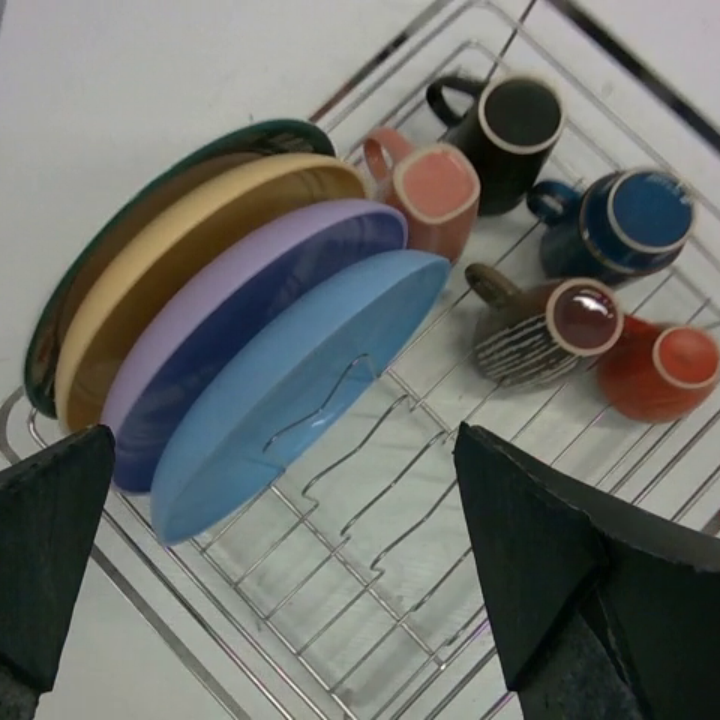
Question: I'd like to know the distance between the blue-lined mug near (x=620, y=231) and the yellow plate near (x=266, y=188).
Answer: 8.4 inches

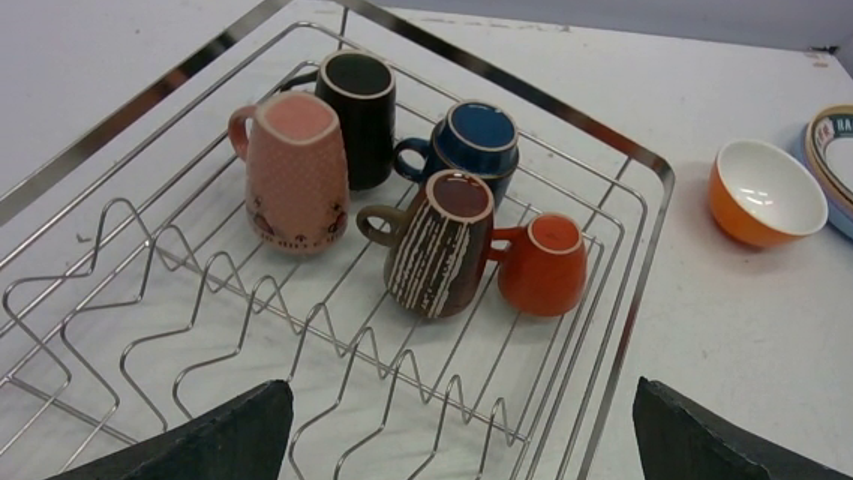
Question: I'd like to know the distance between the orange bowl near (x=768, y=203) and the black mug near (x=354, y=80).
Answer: 16.6 inches

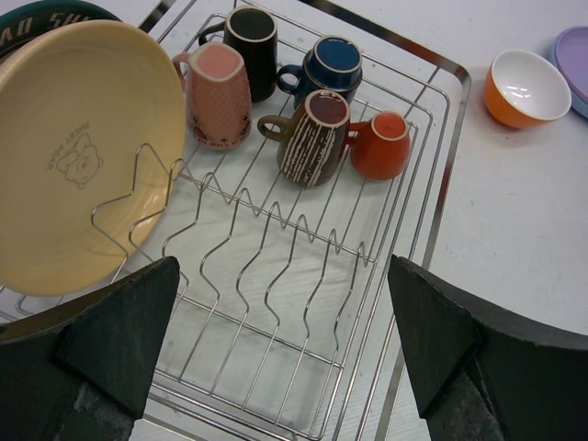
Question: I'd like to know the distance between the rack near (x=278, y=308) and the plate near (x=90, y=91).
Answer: 9.5 inches

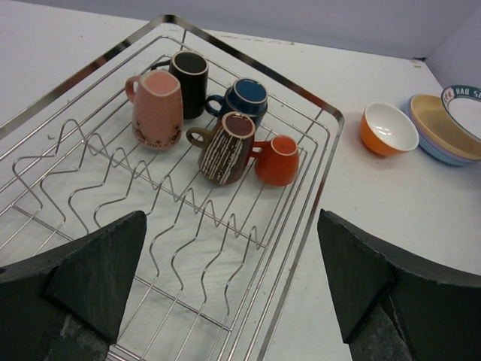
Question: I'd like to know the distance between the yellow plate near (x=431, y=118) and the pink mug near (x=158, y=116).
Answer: 24.4 inches

